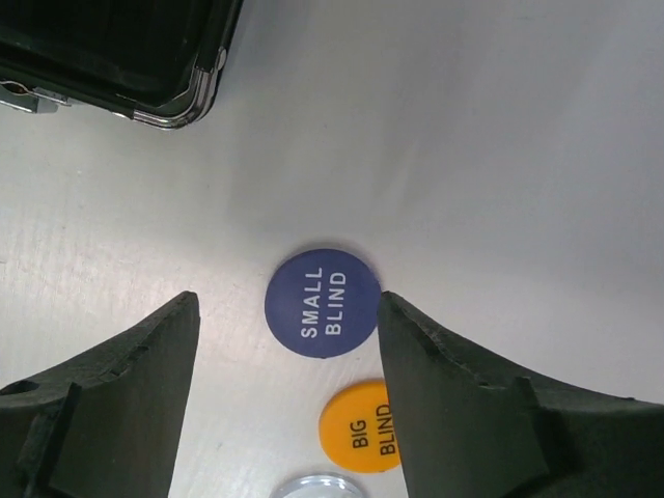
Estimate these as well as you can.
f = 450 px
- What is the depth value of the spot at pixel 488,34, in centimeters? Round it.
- 16 cm
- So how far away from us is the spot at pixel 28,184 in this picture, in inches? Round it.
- 6 in
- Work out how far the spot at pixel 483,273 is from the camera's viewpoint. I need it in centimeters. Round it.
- 19 cm
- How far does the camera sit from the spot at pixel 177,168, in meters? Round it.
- 0.16 m
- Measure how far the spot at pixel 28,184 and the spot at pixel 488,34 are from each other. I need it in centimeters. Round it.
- 17 cm
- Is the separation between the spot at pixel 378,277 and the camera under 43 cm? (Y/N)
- Y
